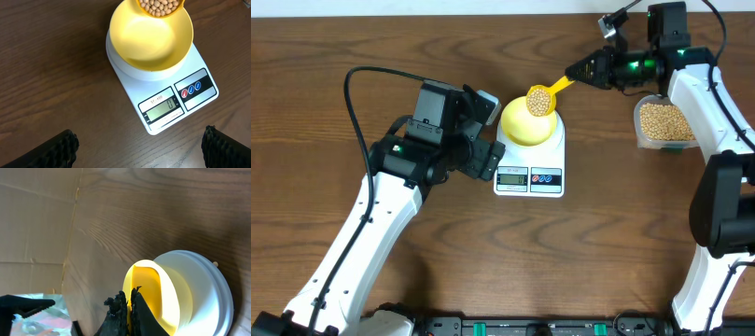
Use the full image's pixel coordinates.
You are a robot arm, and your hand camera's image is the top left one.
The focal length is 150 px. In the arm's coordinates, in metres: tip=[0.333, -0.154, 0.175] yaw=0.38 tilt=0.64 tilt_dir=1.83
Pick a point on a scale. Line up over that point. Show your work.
Scale: pixel (176, 101)
Spot straight below the gripper: (130, 121)
Offset right in the image ≈ 0.080 m
Offset up in the image ≈ 0.035 m
Image right, in the arm's axes = (cos(yaw), sin(yaw)) = (cos(0.38), sin(0.38)) = (0.929, 0.371)
Image up, in the arm's axes = (-sin(yaw), cos(yaw)) = (-0.371, 0.929)
Move = offset right * image right + offset up * image up = 0.080 * (0.929, 0.371) + 0.035 * (-0.371, 0.929) = (0.061, 0.062) m
Target = tip + move = (0.333, -0.154) + (0.061, 0.062) = (0.394, -0.092) m
Distance to move = sqrt(0.061^2 + 0.062^2) = 0.087 m
Lined up already (within 0.02 m)? 0.087 >= 0.02, so no
